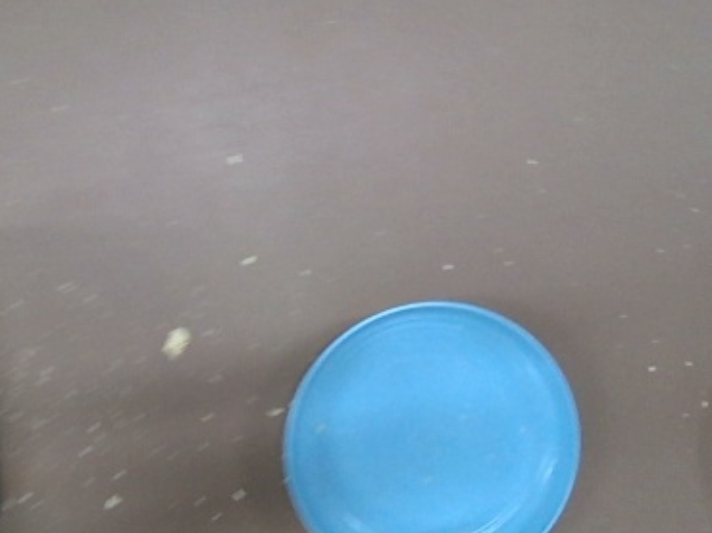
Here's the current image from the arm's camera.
If you stretched a string from pixel (557, 495) straight to pixel (557, 480), how long would it be? (in centimeters) Tell me briefly.
Answer:
Straight-line distance, pixel (557, 495) to pixel (557, 480): 1.0 centimeters.
is the camera less than 26 centimeters away from pixel (102, 81)
Yes or no?
Answer:
no
Estimate the distance between the camera and pixel (383, 508). (in centimeters) Tell me briefly.
Answer:
In camera coordinates, pixel (383, 508) has a depth of 52.6 centimeters.
For this image, determine the depth of pixel (557, 495). (in centimeters) Tell me briefly.
Answer:
The z-distance from the camera to pixel (557, 495) is 52.7 centimeters.
What's the distance to pixel (532, 408) from the camera position? (in centimeters) Tell me briefly.
Answer:
The range from the camera to pixel (532, 408) is 53.0 centimeters.
